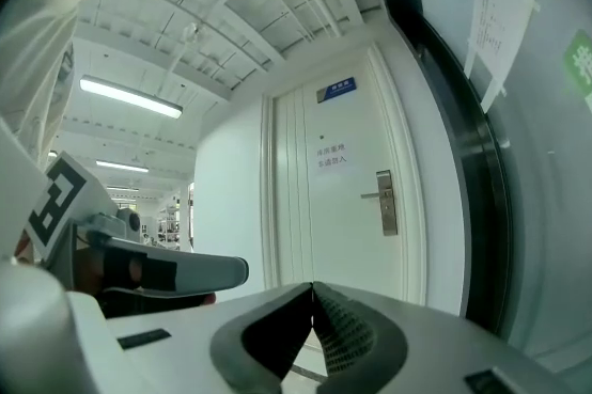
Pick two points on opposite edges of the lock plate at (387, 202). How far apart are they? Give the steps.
True size ≈ 33.2 cm
Opposite edges: (382, 171), (391, 235)
Size in the image = √((391 - 382)² + (235 - 171)²) = 65 px
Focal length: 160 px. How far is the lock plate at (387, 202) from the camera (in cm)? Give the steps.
Distance from the camera = focal length · true size / size in the image = 160 · 33.2 / 65 = 81.7 cm
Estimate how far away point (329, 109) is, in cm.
101.6
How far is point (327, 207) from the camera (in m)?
0.967
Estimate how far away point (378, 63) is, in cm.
80.2
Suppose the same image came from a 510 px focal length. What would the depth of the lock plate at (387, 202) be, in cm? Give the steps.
Distance from the camera = focal length · true size / size in the image = 510 · 33.2 / 65 = 260.5 cm
